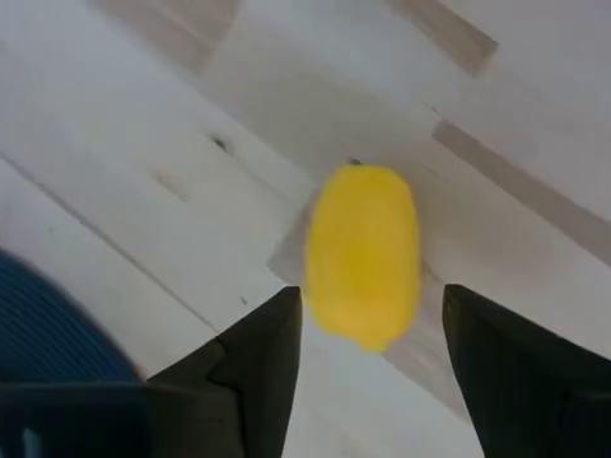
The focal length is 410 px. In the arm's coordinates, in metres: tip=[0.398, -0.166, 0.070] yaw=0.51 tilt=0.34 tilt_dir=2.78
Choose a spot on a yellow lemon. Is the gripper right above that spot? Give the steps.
Yellow lemon: pixel (362, 275)
Going straight down, the gripper lands at: (387, 275)
Offset right in the image ~ -0.009 m
Offset up in the image ~ 0.000 m
Image right, in the arm's axes = (cos(yaw), sin(yaw)) = (cos(0.51), sin(0.51)) = (0.873, 0.488)
Image up, in the arm's axes = (-sin(yaw), cos(yaw)) = (-0.488, 0.873)
Move = offset right * image right + offset up * image up = -0.009 * (0.873, 0.488) + 0.000 * (-0.488, 0.873) = (-0.008, -0.004) m
Goal = tip + move = (0.398, -0.166) + (-0.008, -0.004) = (0.390, -0.170) m
Length of the move = sqrt((-0.008)**2 + (-0.004)**2) = 0.009 m
Lined up (within 0.02 m)? 0.009 < 0.02, so yes
